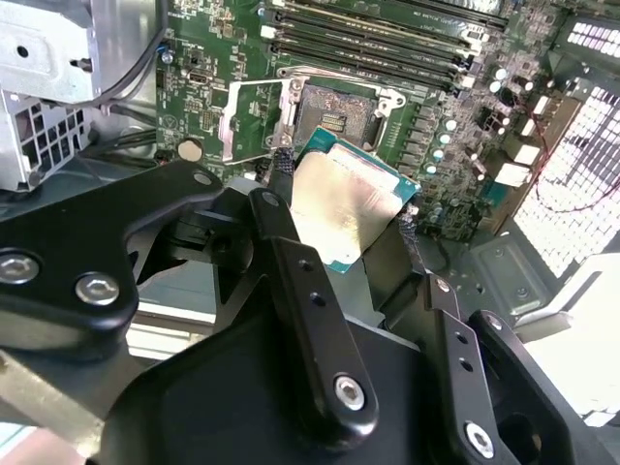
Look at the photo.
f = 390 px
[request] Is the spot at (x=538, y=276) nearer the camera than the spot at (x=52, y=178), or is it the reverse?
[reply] the spot at (x=538, y=276)
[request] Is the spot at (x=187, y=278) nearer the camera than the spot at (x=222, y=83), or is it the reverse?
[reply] the spot at (x=187, y=278)
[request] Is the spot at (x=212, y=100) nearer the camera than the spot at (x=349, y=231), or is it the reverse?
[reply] the spot at (x=349, y=231)
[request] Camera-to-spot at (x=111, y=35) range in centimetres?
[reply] approx. 29 centimeters
